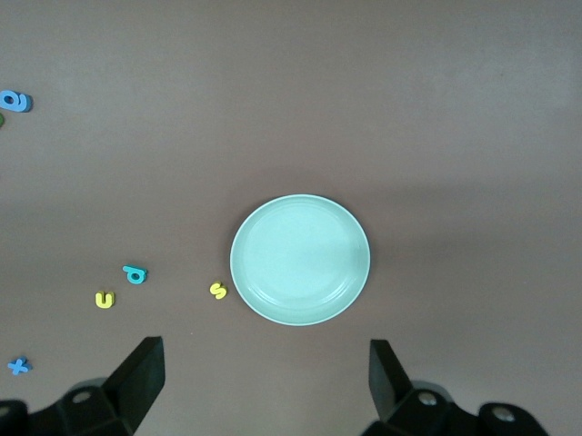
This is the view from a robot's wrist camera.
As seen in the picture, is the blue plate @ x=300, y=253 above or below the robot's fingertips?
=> Above.
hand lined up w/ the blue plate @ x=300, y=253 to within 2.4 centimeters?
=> No.
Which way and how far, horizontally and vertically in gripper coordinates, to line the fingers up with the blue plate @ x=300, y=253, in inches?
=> Right: 1.0 inches / down: 1.2 inches.
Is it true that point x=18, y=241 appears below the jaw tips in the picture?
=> No.
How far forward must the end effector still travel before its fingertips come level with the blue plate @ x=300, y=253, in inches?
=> 13.6 inches.
